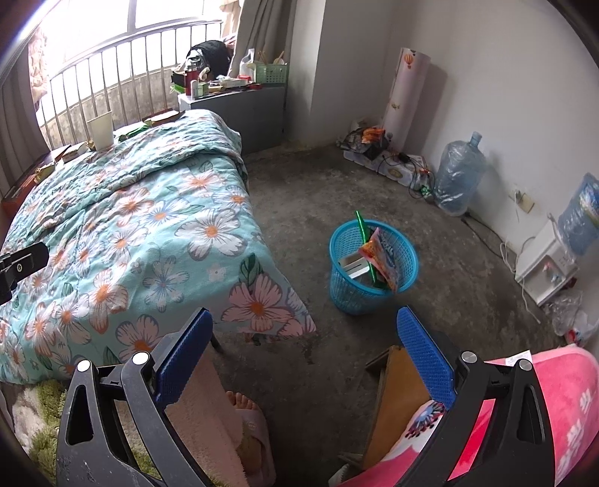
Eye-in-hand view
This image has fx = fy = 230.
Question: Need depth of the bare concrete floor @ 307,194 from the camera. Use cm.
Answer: 108.9

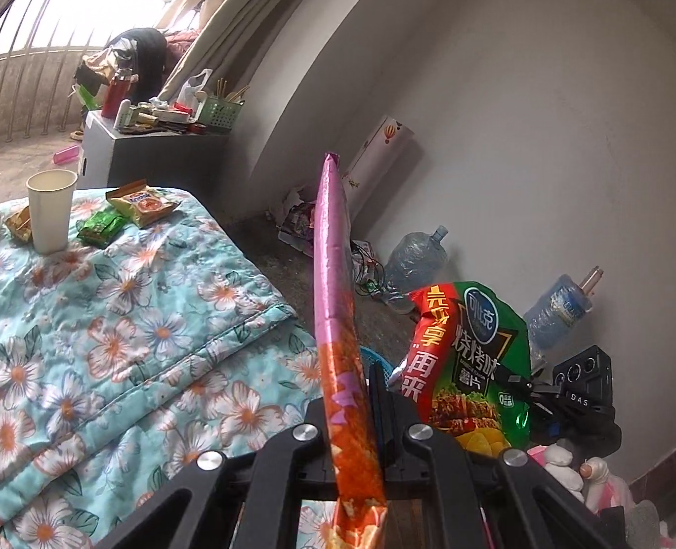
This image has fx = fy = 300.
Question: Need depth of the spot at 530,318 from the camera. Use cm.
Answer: 137.5

